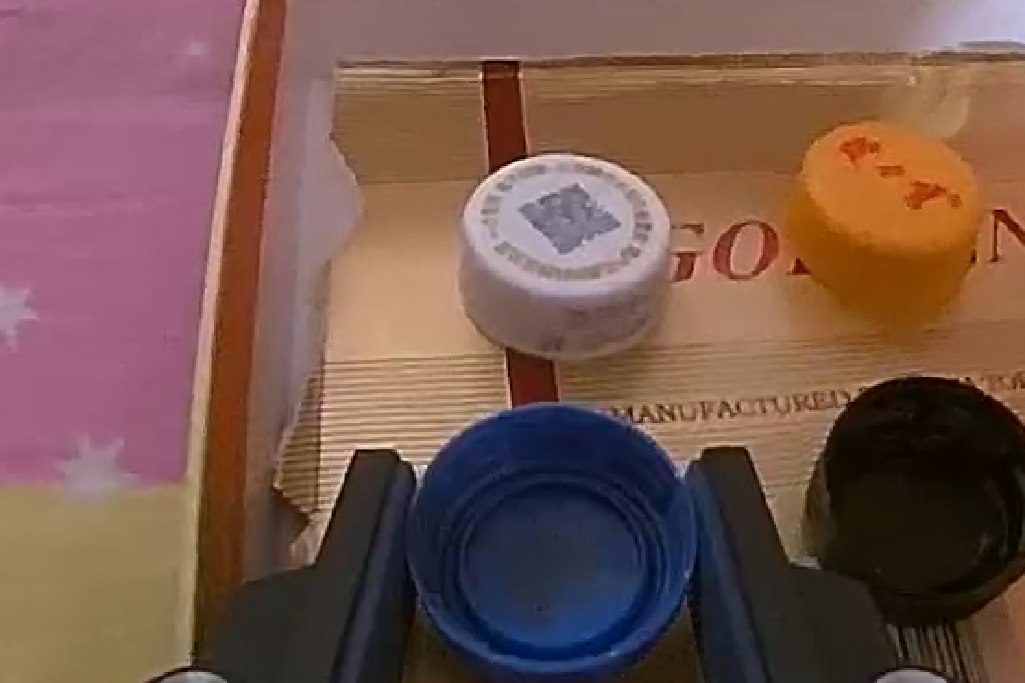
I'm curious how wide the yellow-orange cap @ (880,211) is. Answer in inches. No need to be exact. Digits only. 1
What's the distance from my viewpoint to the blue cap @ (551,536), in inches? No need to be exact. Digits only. 5
